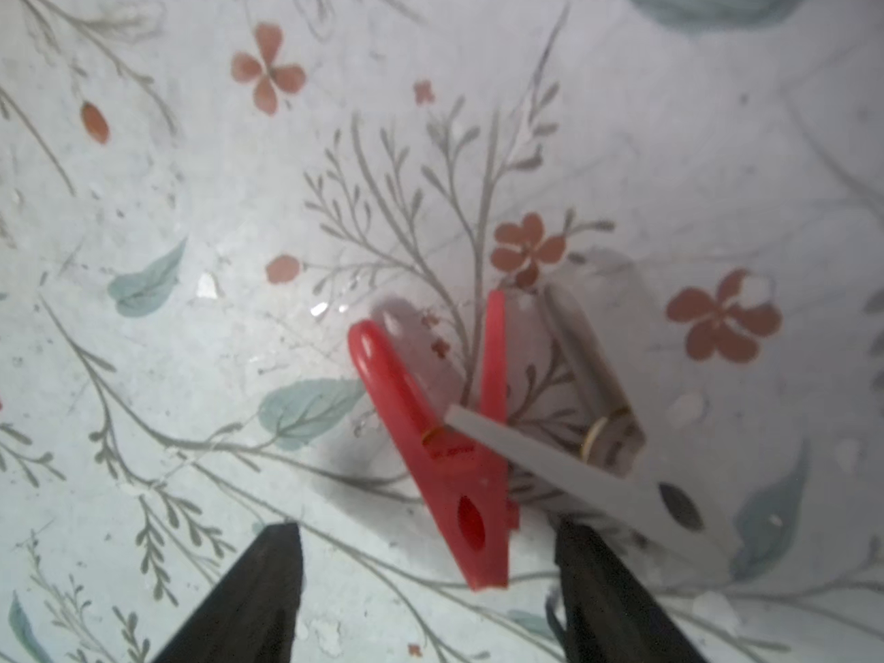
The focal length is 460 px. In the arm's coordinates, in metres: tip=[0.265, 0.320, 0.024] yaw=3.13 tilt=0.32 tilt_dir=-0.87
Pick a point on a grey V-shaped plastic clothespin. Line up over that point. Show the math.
Grey V-shaped plastic clothespin: pixel (633, 470)
Spot straight below the gripper: (437, 522)
Error right in the picture: about 0.036 m
Error up in the picture: about 0.027 m
Picture right, in the arm's axes = (cos(yaw), sin(yaw)) = (cos(3.13), sin(3.13)) = (-1.000, 0.012)
Picture up, in the arm's axes = (-sin(yaw), cos(yaw)) = (-0.012, -1.000)
Move = error right * picture right + error up * picture up = 0.036 * (-1.000, 0.012) + 0.027 * (-0.012, -1.000) = (-0.036, -0.027) m
Goal = tip + move = (0.265, 0.320) + (-0.036, -0.027) = (0.229, 0.293) m
Distance to move = sqrt((-0.036)^2 + (-0.027)^2) = 0.045 m
Already lined up (within 0.02 m)? 0.045 >= 0.02, so no
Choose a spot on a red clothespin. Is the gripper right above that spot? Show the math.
Red clothespin: pixel (461, 473)
Spot straight below the gripper: (437, 522)
Error right in the picture: about 0.007 m
Error up in the picture: about 0.021 m
Picture right, in the arm's axes = (cos(yaw), sin(yaw)) = (cos(3.13), sin(3.13)) = (-1.000, 0.012)
Picture up, in the arm's axes = (-sin(yaw), cos(yaw)) = (-0.012, -1.000)
Move = error right * picture right + error up * picture up = 0.007 * (-1.000, 0.012) + 0.021 * (-0.012, -1.000) = (-0.007, -0.021) m
Goal = tip + move = (0.265, 0.320) + (-0.007, -0.021) = (0.258, 0.299) m
Distance to move = sqrt((-0.007)^2 + (-0.021)^2) = 0.022 m
Lined up (within 0.02 m)? 0.022 >= 0.02, so no
